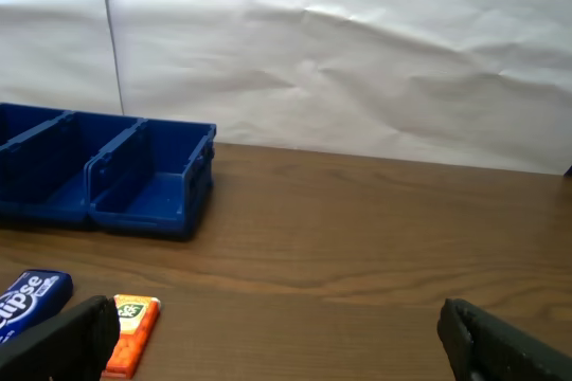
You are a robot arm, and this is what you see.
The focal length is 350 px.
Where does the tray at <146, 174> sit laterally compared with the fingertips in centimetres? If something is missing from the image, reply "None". 18.8 cm to the left
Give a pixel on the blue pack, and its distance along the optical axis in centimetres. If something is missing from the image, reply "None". <10, 310>, 24.9 cm
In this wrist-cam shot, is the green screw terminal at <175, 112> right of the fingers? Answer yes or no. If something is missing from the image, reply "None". None
